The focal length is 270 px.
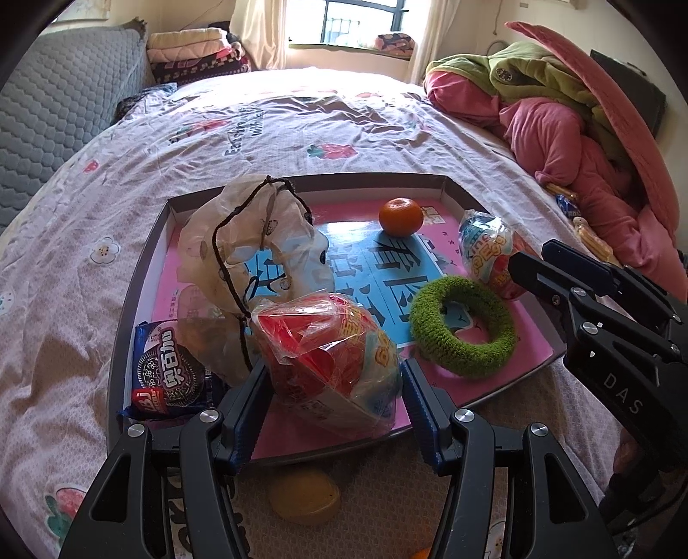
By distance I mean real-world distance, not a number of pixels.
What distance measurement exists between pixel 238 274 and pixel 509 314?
172mm

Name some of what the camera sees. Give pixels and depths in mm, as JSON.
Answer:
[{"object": "wrapped toy egg", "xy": [331, 348], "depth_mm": 89}]

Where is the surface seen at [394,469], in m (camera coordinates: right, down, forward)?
(0.029, 0.092, 0.116)

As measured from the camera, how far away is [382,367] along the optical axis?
0.10 metres

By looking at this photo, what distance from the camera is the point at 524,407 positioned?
0.14m

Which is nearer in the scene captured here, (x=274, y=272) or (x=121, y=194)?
(x=274, y=272)

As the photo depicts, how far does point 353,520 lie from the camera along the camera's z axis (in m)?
0.10

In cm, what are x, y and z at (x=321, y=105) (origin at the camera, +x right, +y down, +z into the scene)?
(-4.2, -42.4, 48.6)

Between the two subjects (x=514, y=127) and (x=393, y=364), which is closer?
(x=393, y=364)

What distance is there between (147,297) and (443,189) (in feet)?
1.02

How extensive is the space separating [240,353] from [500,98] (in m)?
0.97

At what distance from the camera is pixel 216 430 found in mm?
67

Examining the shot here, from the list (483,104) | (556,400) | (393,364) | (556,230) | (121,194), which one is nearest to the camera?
(393,364)

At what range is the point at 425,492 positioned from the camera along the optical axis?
4.24 inches

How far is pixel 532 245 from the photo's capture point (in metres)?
0.25

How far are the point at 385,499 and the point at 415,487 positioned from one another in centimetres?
1.7

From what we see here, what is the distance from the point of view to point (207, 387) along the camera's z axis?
0.365 feet

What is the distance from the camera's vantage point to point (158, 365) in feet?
0.36
